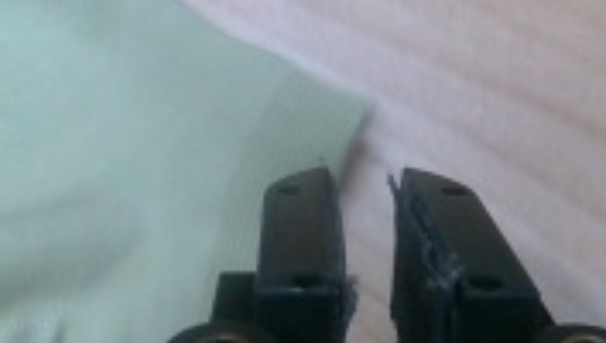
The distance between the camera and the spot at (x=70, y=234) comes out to 14.7 centimeters.
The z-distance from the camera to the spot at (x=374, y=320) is 13.4 centimeters.
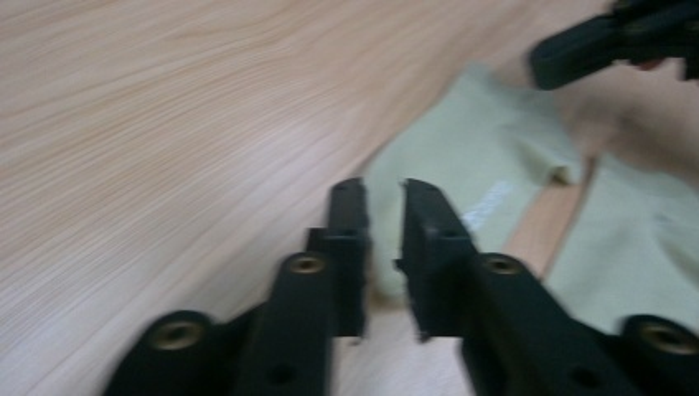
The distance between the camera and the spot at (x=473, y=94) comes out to 23.2 centimeters.
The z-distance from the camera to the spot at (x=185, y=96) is 17.6 centimeters.
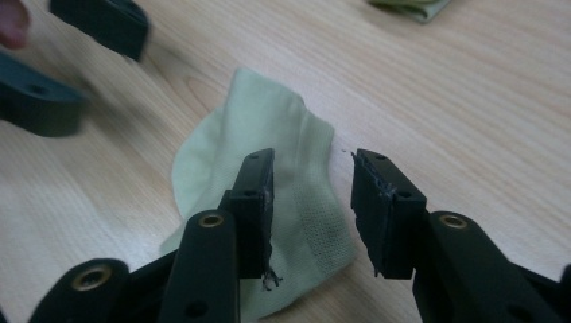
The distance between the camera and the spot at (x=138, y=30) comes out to 12.8 centimeters.
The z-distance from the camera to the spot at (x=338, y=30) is 17.9 centimeters.
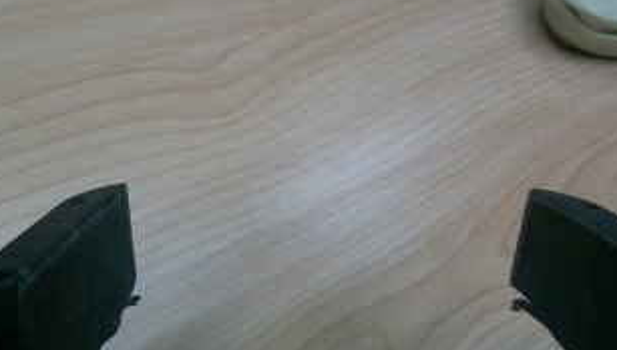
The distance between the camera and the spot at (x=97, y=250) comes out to 7.6 centimeters.
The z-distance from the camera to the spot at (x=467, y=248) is 14.5 centimeters.
